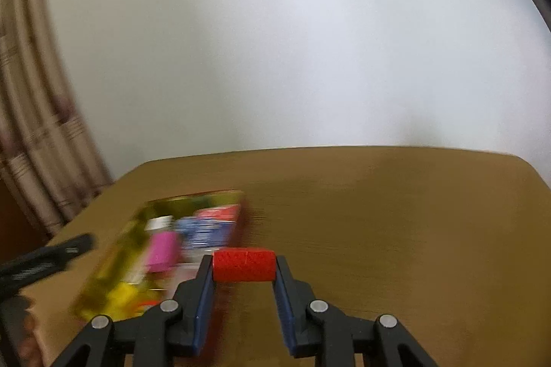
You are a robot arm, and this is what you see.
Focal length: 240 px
Q1. Two boxes are each made to snugly fit one item, the pink block near (163, 249) or the red block near (233, 263). Which box is made for the pink block near (163, 249), the bigger box or the smaller box?
Options: the smaller box | the bigger box
A1. the bigger box

Q2. In the sentence 'the red block near (233, 263) is ___ than the pink block near (163, 249)', which word makes the sentence true, bigger or smaller?
Options: bigger | smaller
A2. smaller

Q3. To move the pink block near (163, 249) toward the middle of the image, do I slide it right or left?
Options: left | right
A3. right

Q4. If the pink block near (163, 249) were perfectly sharp in this shot, would any blur on the red block near (233, 263) come from it being in front of the focus or behind the focus?
Options: behind the focus | in front of the focus
A4. in front of the focus

